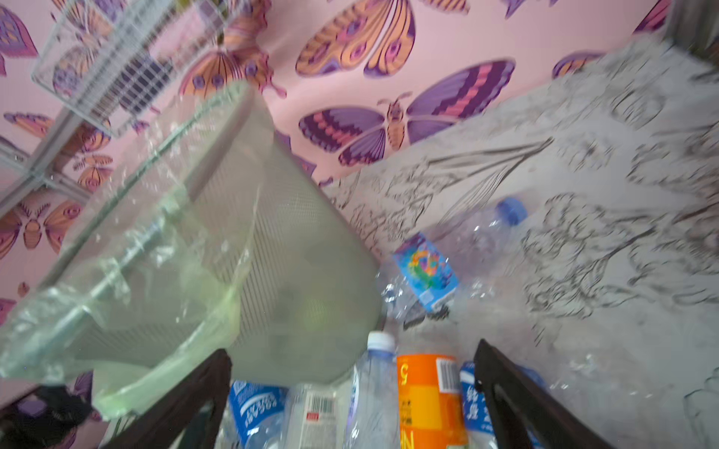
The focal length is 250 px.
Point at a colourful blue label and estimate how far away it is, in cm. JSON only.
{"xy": [423, 264], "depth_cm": 28.5}
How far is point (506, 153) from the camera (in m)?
0.38
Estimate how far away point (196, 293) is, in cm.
14.3
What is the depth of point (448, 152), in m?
0.45
